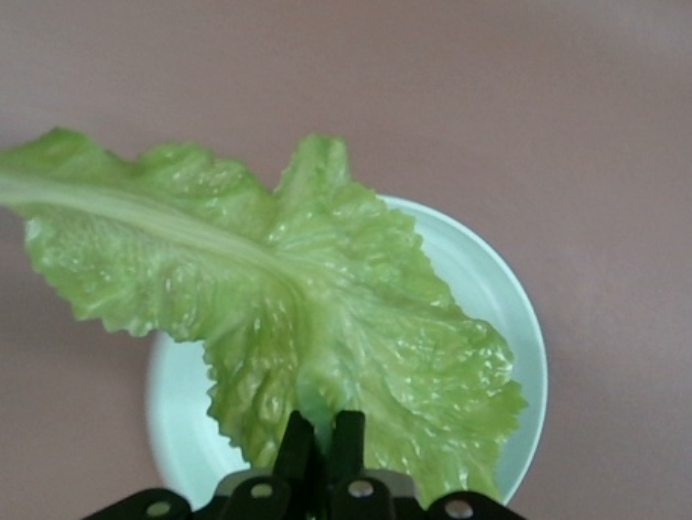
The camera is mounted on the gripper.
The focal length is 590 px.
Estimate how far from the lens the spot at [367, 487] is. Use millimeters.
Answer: 116 millimeters
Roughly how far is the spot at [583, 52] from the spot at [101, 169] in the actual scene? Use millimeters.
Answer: 288 millimeters
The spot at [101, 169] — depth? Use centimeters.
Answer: 14.7 centimeters
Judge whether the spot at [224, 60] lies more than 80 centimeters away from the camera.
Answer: no
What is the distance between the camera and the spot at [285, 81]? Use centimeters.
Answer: 31.3 centimeters
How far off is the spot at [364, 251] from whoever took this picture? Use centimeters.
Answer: 16.6 centimeters
